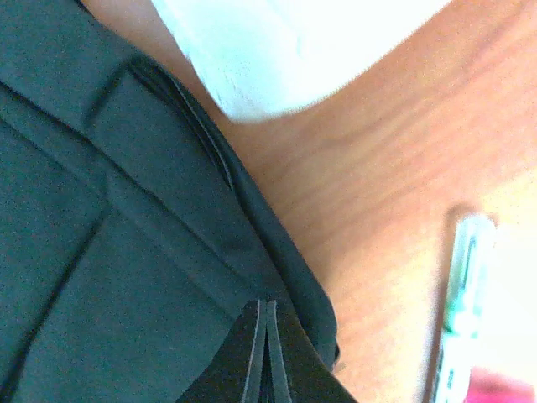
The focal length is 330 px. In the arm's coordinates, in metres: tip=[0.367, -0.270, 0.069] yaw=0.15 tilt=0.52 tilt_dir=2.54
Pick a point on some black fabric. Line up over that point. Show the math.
Black fabric: at (140, 239)
Where the gripper would land: (309, 278)
Offset right in the image ≈ -0.080 m
Offset up in the image ≈ 0.012 m
Image right, in the arm's axes = (cos(yaw), sin(yaw)) = (cos(0.15), sin(0.15)) = (0.989, 0.149)
Image up, in the arm's axes = (-sin(yaw), cos(yaw)) = (-0.149, 0.989)
Move = offset right * image right + offset up * image up = -0.080 * (0.989, 0.149) + 0.012 * (-0.149, 0.989) = (-0.081, 0.000) m
Goal = tip + move = (0.367, -0.270) + (-0.081, 0.000) = (0.286, -0.270) m
Distance to move = sqrt((-0.081)^2 + 0.000^2) = 0.081 m
Lined up before the move (within 0.02 m)? 0.081 >= 0.02, so no
